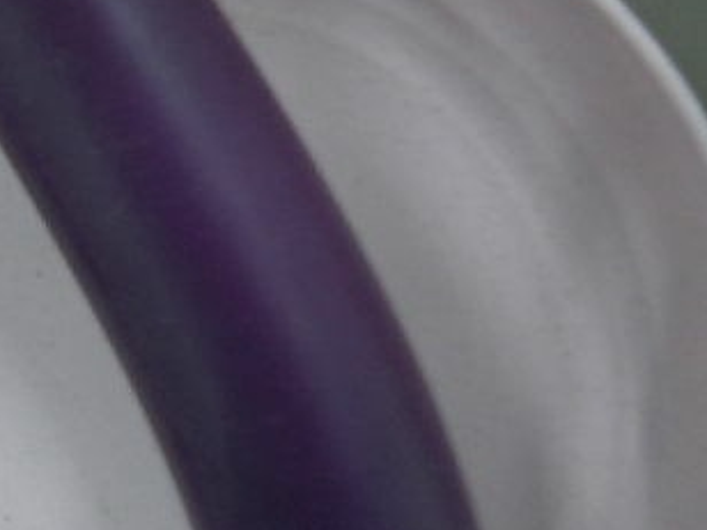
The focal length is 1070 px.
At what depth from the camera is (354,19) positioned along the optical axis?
0.19 metres

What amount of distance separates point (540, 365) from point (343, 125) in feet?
0.18

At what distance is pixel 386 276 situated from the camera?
7.44 inches

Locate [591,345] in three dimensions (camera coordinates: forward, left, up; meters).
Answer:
(0.184, -0.040, -0.013)

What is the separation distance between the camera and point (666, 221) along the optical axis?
0.568ft

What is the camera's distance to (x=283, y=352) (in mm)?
139

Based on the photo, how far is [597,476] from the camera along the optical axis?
0.19 meters

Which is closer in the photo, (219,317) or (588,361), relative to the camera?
(219,317)

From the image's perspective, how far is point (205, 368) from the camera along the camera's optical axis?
0.14m

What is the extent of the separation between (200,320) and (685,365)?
82 mm

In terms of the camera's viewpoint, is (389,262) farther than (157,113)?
Yes

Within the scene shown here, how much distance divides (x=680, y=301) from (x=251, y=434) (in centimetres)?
7.5

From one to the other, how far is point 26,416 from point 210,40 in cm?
9.0

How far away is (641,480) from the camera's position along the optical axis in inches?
7.20

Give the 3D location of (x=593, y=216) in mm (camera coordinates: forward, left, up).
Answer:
(181, -40, 8)

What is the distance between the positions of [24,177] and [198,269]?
0.103ft

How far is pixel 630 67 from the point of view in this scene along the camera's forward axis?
16.6cm

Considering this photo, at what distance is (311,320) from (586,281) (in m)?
0.06

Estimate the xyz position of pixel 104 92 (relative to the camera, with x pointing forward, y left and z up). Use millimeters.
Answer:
(136, 32, 22)

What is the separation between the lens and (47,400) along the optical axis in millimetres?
196
